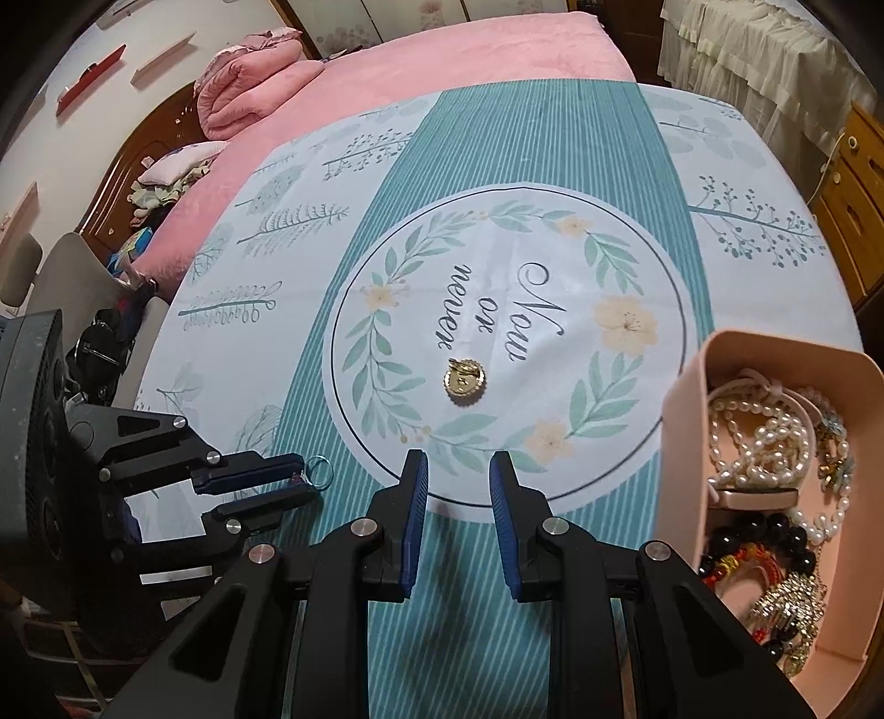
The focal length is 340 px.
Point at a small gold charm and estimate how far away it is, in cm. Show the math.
Pixel: (464, 378)
Edges: (463, 404), (465, 360)
Size in pixels = √((465 - 463)² + (404 - 360)²) = 44 px
Real size ≈ 2.1 cm
Distance = focal length · real size / size in pixels = 340 · 2.1 / 44 = 16.2 cm
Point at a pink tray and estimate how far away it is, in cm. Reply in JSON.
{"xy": [683, 532], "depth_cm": 8.4}
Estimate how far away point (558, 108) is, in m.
0.233
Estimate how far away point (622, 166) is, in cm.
18.7
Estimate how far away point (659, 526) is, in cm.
11.0
